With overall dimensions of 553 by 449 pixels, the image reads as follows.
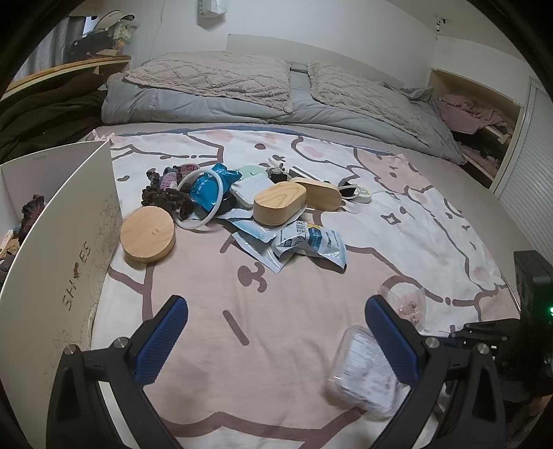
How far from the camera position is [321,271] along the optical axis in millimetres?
227

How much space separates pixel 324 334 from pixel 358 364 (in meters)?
0.042

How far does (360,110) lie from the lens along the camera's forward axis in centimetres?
76.0

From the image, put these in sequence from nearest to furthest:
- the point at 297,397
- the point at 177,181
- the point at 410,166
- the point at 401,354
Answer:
the point at 401,354 → the point at 297,397 → the point at 177,181 → the point at 410,166

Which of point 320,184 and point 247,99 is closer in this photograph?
point 320,184

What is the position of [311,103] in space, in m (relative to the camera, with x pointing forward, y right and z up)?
(0.732, 0.151, 0.542)

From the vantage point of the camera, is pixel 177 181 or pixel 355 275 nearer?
pixel 355 275

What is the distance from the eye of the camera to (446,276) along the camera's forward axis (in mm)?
240

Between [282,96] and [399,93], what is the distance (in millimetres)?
851

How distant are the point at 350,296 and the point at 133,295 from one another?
21.9cm

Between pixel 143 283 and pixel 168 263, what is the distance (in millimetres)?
37

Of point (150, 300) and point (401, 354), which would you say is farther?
point (150, 300)

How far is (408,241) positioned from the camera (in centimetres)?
28.8

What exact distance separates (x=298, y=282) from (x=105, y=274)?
0.688 ft

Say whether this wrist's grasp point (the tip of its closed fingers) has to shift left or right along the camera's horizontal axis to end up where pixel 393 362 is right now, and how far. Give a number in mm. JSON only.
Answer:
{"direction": "right", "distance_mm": 52}

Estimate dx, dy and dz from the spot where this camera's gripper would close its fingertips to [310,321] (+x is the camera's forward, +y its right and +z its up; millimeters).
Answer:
(50, 33, -42)

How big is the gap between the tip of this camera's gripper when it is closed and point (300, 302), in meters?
0.074

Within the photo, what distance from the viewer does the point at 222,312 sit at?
0.176m

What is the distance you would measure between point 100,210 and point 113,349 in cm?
16.7

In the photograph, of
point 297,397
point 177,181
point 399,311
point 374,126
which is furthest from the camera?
point 374,126

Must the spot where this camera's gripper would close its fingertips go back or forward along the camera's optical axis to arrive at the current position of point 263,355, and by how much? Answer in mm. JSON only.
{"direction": "forward", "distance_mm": 22}

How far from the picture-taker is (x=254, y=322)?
0.569 feet

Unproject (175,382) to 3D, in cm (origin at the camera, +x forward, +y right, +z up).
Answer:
(12.1, -7.5, -11.0)

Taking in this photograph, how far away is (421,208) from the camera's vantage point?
372 mm

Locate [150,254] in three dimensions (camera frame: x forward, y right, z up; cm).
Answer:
(19.5, -12.9, -1.8)

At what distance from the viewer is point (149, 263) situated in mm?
202

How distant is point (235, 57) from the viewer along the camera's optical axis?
702 millimetres
